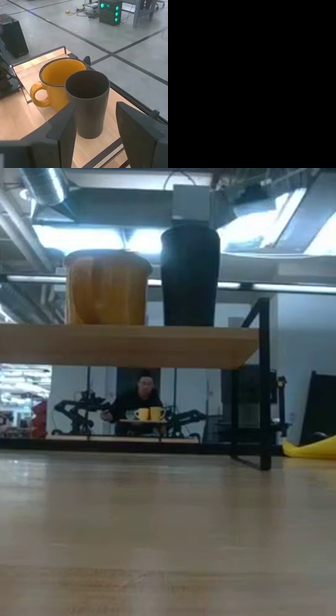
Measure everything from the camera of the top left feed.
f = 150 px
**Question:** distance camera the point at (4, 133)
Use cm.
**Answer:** About 51 cm from the camera.

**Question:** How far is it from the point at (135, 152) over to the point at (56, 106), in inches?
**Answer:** It comes to 12 in.

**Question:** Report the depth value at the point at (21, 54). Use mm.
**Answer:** The depth is 2565 mm.

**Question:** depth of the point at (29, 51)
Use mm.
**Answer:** It's roughly 2601 mm from the lens.

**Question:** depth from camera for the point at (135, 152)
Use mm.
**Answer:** Depth: 78 mm.

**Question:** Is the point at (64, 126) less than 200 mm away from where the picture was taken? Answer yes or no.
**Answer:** yes

